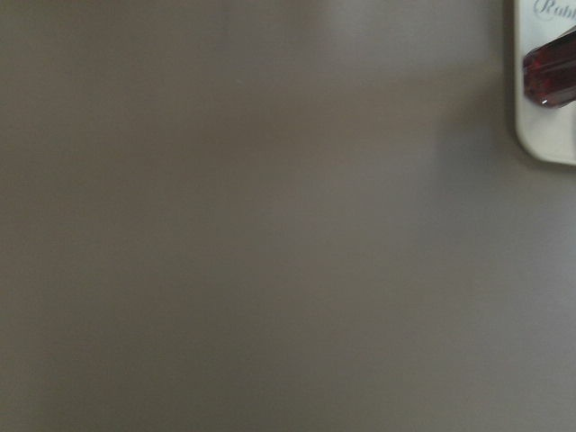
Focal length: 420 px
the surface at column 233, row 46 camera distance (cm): 36
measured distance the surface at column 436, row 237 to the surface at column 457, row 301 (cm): 7
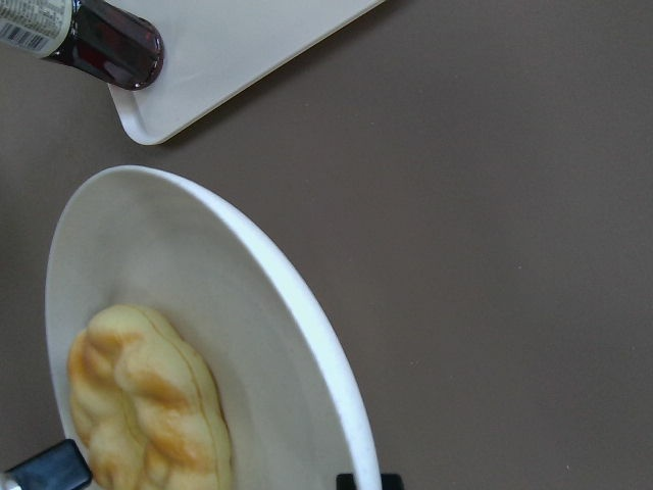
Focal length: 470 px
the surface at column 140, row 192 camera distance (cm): 20
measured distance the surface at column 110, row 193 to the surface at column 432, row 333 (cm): 24
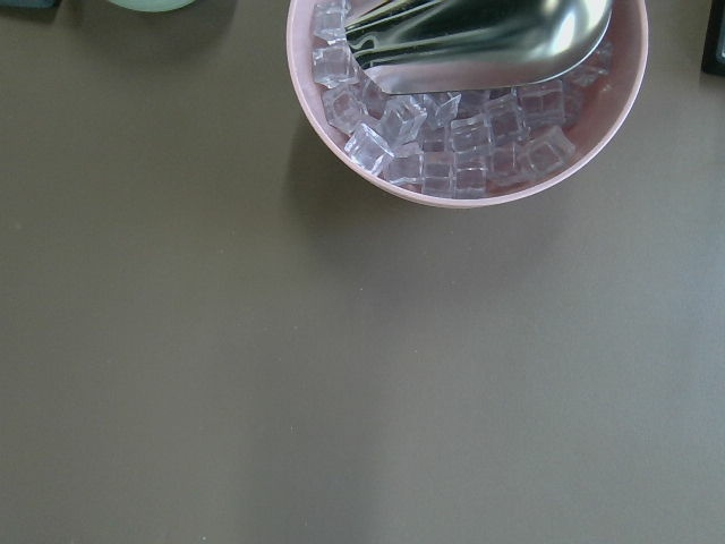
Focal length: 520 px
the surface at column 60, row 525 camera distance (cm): 37
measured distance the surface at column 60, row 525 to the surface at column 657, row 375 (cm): 43
